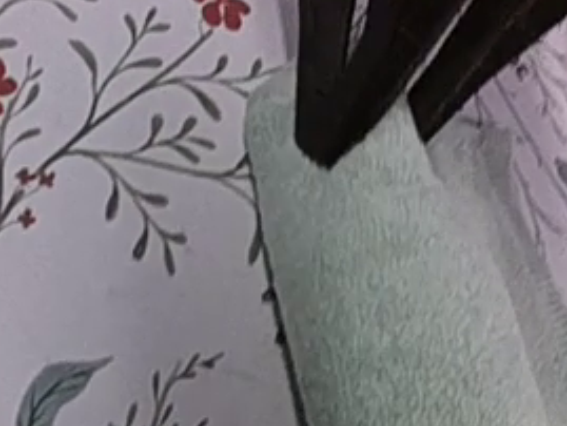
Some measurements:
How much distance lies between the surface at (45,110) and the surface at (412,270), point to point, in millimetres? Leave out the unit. 94
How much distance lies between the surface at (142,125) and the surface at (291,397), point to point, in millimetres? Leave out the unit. 78
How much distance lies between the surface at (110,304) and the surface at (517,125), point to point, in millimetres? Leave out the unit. 173
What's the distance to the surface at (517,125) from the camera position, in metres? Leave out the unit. 0.262
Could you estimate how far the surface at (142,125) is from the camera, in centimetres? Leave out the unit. 17.9
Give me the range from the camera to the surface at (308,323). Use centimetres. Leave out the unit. 15.8
